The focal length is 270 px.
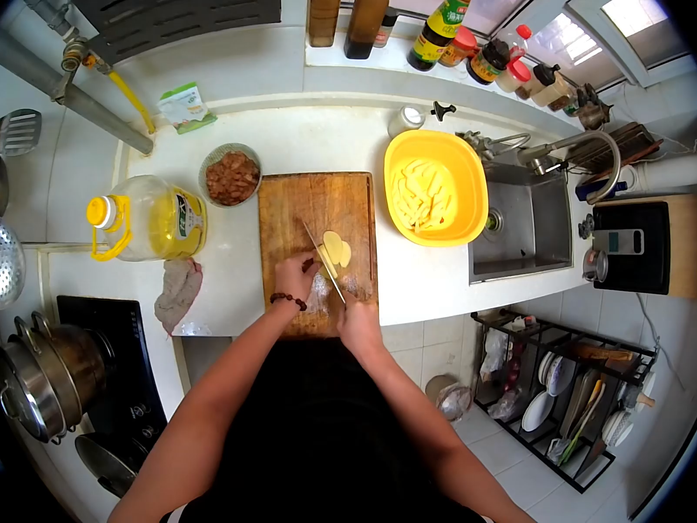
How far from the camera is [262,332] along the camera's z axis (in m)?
0.427

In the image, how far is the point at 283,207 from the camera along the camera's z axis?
59.9cm

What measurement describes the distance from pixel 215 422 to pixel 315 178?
21.11 inches

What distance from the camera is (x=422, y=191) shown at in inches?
25.86

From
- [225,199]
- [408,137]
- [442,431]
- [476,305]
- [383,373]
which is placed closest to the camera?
[442,431]

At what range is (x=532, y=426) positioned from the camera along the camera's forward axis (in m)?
0.940

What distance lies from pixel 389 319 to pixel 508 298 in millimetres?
422

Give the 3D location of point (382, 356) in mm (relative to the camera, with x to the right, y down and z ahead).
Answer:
(60, 164, 442)

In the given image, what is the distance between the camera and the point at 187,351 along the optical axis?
768 millimetres

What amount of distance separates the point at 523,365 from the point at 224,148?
1.749 metres

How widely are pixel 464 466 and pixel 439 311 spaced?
46.7cm

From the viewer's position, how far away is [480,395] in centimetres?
147.3

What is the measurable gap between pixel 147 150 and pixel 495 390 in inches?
91.28

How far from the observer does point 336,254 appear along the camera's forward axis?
1.974 feet

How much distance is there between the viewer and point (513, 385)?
121.7 cm

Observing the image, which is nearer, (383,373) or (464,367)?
(383,373)

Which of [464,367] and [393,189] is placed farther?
[464,367]

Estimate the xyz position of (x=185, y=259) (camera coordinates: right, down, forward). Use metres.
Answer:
(-0.383, -0.003, 0.549)

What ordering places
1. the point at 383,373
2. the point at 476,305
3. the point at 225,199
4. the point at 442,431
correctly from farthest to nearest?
the point at 476,305 → the point at 225,199 → the point at 383,373 → the point at 442,431

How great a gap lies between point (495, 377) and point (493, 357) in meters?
0.467

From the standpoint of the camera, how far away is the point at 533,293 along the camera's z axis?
783mm

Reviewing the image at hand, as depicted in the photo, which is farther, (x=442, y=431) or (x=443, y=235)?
(x=443, y=235)

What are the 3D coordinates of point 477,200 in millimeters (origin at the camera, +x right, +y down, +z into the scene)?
(332, -154, 618)
